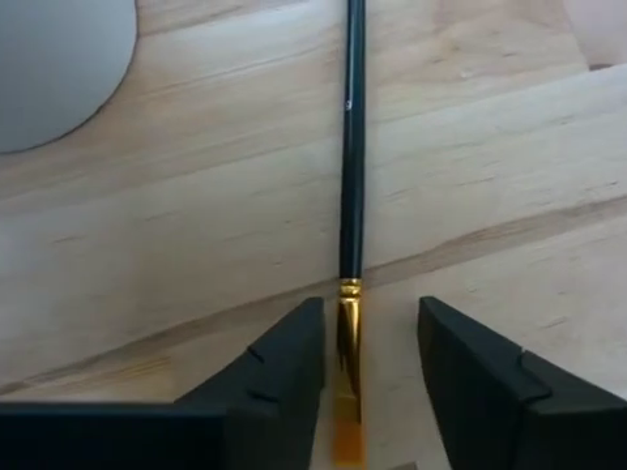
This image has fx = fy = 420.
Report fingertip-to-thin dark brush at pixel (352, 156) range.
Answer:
roughly 4.5cm
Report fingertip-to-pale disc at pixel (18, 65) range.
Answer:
roughly 12.8cm
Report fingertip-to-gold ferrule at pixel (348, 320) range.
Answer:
roughly 0.8cm
